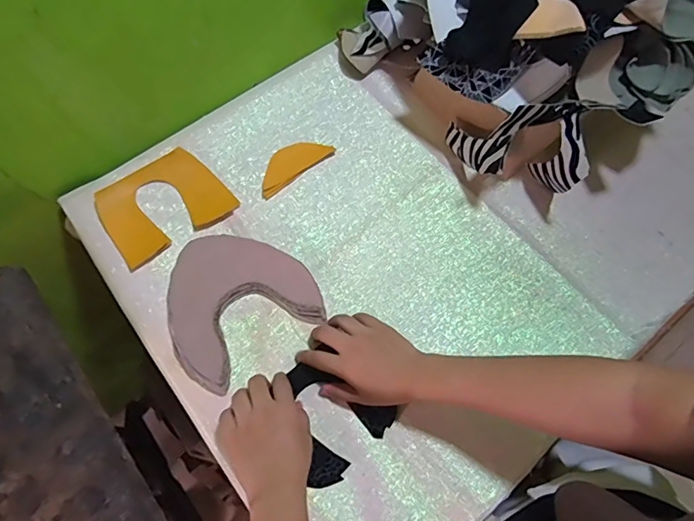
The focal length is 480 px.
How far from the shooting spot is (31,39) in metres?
0.482

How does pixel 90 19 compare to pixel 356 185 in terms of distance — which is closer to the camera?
pixel 90 19

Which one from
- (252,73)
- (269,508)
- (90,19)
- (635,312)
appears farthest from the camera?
(252,73)

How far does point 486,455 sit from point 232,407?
0.880ft

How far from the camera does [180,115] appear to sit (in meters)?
0.671

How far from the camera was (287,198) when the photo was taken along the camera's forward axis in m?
0.635

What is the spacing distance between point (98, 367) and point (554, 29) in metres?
1.000

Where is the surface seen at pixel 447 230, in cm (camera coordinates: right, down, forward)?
(12.9, -3.9, 60.6)

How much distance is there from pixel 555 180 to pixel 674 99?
5.78 inches

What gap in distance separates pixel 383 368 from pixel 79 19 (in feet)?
1.521

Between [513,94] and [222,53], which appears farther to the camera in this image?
[222,53]

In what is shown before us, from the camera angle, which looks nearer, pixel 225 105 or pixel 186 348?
pixel 186 348

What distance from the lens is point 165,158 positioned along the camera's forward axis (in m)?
0.648

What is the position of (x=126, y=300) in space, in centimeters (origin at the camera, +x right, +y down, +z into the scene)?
(-25.5, 4.6, 58.5)

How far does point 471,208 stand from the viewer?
612 millimetres

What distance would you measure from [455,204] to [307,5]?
0.330 meters

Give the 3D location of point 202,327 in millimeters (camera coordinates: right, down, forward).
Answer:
(-161, 75, 560)

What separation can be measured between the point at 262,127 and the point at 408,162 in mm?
209

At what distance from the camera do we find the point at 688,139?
0.629m

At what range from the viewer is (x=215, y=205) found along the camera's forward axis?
63.2cm

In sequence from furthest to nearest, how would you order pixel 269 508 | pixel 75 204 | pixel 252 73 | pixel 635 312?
pixel 252 73 → pixel 75 204 → pixel 635 312 → pixel 269 508

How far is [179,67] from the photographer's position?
0.611m

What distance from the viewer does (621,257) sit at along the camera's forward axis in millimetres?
579
